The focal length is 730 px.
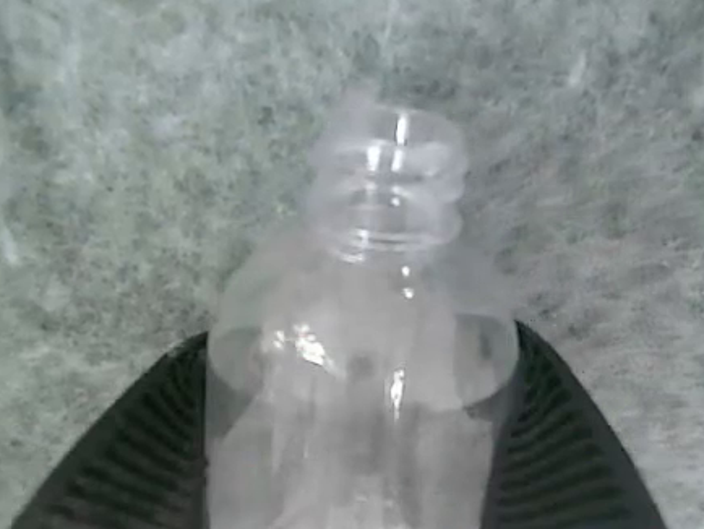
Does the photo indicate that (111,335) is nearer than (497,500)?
No

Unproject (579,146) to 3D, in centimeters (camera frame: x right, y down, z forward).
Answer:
(3.9, -2.0, 12.1)

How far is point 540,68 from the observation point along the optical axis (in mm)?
115

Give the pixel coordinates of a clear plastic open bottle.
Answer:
(362, 437)

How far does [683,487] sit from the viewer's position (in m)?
0.153

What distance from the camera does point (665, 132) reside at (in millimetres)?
121

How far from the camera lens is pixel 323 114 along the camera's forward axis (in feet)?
0.382

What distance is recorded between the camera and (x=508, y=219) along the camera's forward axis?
0.126 m

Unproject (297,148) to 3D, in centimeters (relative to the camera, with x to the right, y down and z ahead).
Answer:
(-0.9, -1.9, 11.8)

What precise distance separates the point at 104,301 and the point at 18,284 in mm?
14

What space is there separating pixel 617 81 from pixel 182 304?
0.269ft

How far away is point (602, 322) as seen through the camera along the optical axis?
136 millimetres

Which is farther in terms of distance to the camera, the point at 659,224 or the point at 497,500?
the point at 659,224

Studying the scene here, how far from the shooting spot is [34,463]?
0.454 feet

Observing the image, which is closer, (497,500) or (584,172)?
(497,500)

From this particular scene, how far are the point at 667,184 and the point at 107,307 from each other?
9.9 cm

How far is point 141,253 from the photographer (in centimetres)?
12.4
